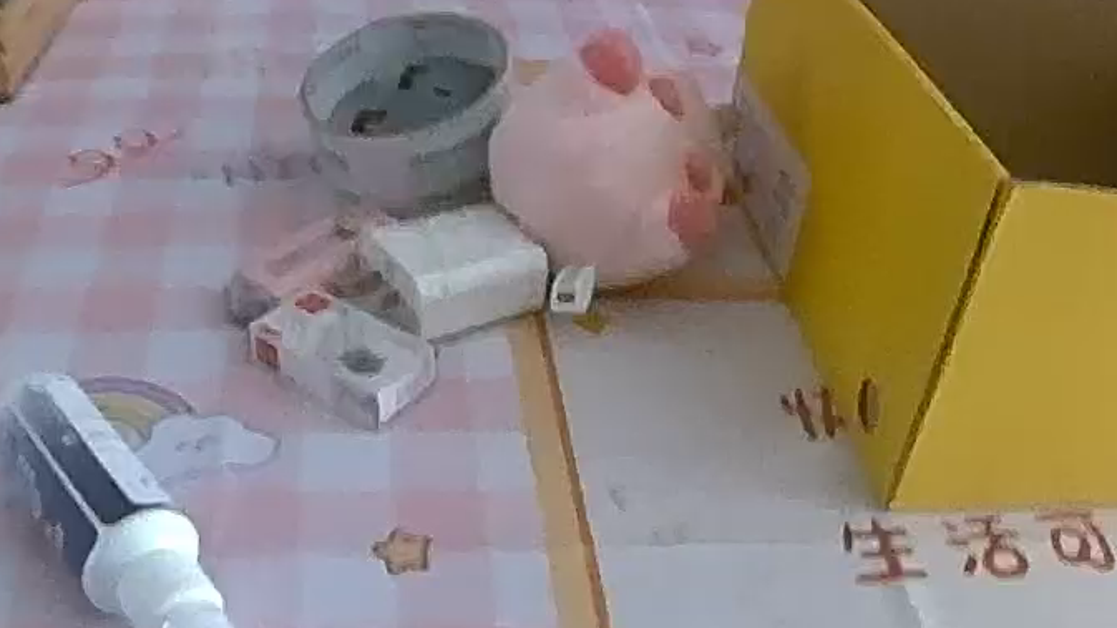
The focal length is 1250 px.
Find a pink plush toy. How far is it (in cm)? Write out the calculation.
Location: (601, 155)
Opposite edges: (536, 78), (691, 254)
Apparent span = √((691 − 536)² + (254 − 78)²) = 235 px
Real span ≈ 8.1 cm
Depth = focal length × real span ÷ apparent span = 1250 × 8.1 ÷ 235 = 43.1 cm
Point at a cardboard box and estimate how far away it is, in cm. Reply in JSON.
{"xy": [1081, 238], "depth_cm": 30.0}
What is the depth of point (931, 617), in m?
0.337
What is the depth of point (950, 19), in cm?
47.4
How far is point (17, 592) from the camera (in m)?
0.331
